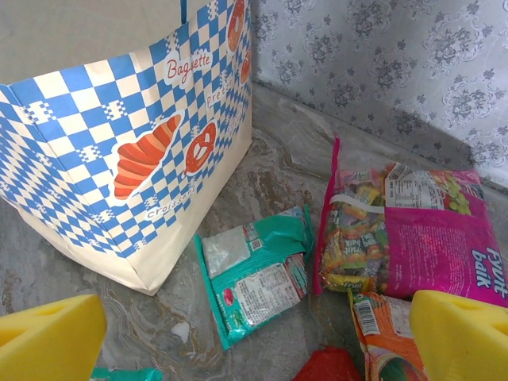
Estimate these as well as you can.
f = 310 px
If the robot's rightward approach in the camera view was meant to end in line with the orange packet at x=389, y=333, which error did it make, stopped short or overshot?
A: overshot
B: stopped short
B

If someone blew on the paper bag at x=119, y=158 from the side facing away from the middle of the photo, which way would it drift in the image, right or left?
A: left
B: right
B

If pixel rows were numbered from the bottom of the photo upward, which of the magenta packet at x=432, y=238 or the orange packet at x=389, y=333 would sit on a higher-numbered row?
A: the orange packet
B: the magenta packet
B

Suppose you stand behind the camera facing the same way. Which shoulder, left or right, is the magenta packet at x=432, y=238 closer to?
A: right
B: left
A

